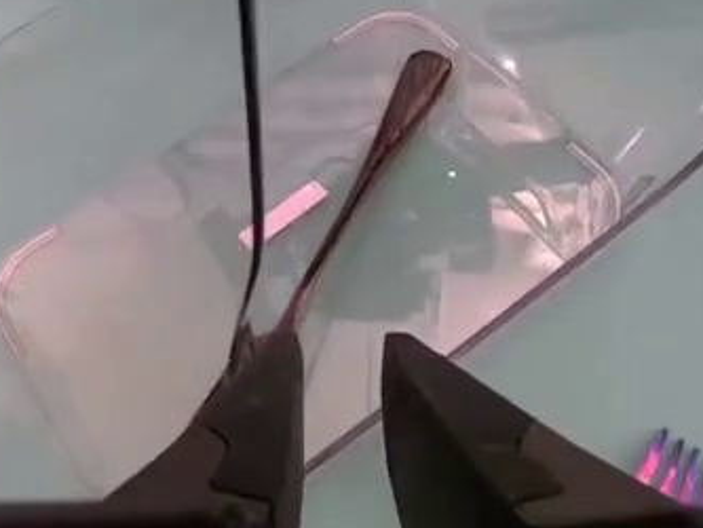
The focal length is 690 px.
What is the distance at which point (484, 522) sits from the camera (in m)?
0.068

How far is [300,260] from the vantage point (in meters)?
0.264

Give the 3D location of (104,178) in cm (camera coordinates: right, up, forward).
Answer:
(-10.6, 3.7, 28.4)

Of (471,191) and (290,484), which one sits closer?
(290,484)

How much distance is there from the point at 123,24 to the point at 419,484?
0.297 metres

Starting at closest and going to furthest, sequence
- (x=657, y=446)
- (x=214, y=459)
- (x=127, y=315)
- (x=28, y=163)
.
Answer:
(x=214, y=459) → (x=657, y=446) → (x=127, y=315) → (x=28, y=163)

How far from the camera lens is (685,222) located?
267 mm

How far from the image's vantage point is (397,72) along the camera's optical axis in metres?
0.300

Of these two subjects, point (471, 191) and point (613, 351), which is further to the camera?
point (471, 191)

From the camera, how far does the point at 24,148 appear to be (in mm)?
292

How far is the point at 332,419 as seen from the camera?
239mm

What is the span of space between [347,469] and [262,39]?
19.4 cm

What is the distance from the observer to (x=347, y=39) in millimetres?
309

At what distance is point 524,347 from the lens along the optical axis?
24.9 cm

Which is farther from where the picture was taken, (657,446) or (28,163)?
(28,163)

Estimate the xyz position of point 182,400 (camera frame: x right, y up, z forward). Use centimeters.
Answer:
(-6.1, -4.9, 24.3)

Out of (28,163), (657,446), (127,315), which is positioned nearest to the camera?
(657,446)

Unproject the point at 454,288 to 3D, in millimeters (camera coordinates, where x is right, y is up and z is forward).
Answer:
(37, -9, 259)

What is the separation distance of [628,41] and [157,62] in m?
0.205

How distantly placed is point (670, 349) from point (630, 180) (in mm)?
67

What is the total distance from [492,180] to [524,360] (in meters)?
0.073

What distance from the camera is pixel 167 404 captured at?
24.3 cm
